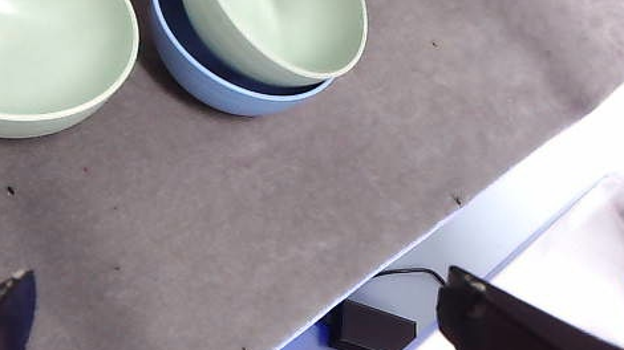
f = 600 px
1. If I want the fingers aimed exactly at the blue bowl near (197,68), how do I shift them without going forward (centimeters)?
left 2.7 / up 0.1
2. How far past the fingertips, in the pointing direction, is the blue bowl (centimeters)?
25.2
